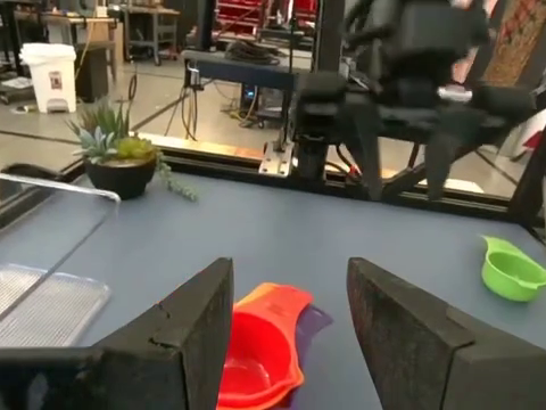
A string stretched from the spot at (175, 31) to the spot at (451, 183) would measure 206.0 inches.
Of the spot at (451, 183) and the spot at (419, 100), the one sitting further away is the spot at (451, 183).
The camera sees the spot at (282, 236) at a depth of 19.4 inches.
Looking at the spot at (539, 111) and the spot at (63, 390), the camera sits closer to the spot at (63, 390).
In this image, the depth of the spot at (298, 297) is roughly 12.2 inches.
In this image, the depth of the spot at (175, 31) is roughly 200.3 inches.
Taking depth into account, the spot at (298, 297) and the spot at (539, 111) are 19.3 inches apart.
